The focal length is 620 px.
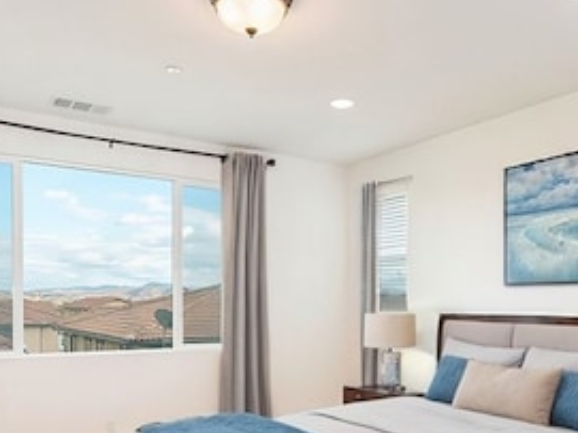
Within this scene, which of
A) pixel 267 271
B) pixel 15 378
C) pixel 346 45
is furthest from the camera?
pixel 267 271

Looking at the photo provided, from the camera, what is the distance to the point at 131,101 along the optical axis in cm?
444

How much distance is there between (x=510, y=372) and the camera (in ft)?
11.0

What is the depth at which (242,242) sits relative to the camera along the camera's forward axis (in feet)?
17.4

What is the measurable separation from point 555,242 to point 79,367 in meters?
3.55

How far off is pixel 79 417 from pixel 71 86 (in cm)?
235

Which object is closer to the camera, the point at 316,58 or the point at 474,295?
the point at 316,58

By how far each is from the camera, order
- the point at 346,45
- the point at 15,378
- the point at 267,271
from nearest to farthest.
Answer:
the point at 346,45, the point at 15,378, the point at 267,271

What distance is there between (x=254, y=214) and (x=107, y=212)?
1179 mm

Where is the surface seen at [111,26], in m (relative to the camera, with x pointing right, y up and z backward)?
(-0.84, 0.90, -3.28)

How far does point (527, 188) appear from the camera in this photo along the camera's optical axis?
4163 mm

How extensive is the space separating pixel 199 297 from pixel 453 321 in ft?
7.09

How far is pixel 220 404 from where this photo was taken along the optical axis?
201 inches

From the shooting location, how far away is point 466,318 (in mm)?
4474

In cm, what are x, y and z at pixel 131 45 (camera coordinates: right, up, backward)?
(-81, 86, -351)

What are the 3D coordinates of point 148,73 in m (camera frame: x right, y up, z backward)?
(-0.81, 0.81, -3.91)

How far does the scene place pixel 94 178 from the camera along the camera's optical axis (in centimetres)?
508

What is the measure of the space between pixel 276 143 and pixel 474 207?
1.79 metres

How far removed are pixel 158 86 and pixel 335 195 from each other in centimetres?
236

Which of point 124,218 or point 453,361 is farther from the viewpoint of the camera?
point 124,218

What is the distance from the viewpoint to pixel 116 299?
16.5ft

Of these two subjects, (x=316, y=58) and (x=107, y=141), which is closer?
(x=316, y=58)

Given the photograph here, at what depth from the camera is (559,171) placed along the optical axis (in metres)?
3.95
